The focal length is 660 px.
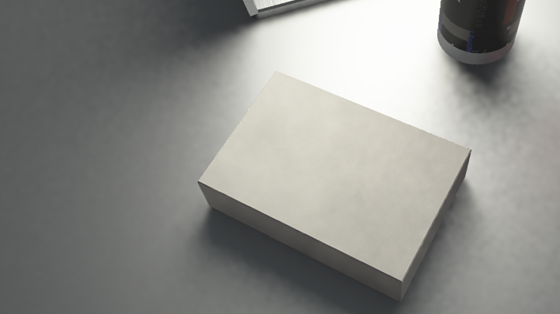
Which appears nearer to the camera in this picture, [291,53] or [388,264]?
[388,264]

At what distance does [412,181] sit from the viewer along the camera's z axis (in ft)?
1.519

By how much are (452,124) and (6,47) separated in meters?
0.418

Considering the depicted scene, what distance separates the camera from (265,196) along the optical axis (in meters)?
0.473

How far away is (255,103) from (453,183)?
0.533 feet

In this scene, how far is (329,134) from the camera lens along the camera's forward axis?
1.613ft

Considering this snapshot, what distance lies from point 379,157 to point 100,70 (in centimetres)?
27.9

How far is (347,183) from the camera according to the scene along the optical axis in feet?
1.539

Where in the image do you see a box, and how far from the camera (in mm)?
[337, 181], 471 mm

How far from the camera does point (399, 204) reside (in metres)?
0.456

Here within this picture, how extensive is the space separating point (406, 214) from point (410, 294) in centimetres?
6.0

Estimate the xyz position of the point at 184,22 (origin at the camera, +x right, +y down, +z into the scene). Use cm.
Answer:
(-8.9, -12.5, 62.3)

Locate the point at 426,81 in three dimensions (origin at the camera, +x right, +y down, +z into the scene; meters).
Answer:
(0.124, -0.063, 0.555)

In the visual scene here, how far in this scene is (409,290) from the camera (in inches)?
18.38

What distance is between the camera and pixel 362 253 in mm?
441

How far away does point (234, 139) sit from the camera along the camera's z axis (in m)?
0.500
